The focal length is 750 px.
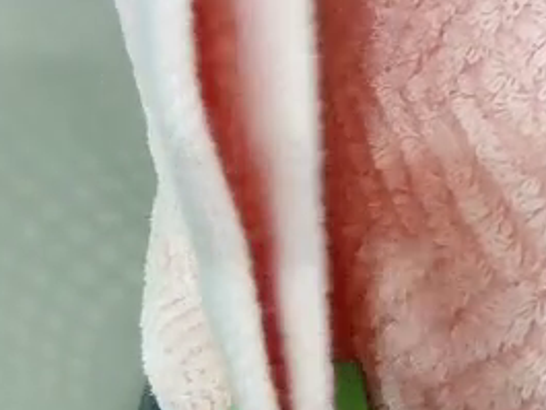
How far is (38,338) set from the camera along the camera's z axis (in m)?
0.50

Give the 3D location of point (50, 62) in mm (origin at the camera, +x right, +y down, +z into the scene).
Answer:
(-147, -94, 471)

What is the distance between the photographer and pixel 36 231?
1.605ft

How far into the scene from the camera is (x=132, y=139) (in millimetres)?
495

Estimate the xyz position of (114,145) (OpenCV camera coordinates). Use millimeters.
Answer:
(-107, -40, 493)

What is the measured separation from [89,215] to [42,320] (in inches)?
3.25

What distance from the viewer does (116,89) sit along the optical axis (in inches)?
19.14

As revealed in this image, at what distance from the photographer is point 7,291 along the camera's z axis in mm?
492

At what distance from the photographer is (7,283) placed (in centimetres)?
49.0

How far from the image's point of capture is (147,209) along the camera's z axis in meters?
0.51

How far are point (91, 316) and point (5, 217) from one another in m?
0.09

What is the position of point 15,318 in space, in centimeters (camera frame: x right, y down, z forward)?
(-18.0, 7.9, 49.7)

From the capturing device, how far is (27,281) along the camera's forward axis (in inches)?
19.44

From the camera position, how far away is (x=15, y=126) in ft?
1.55
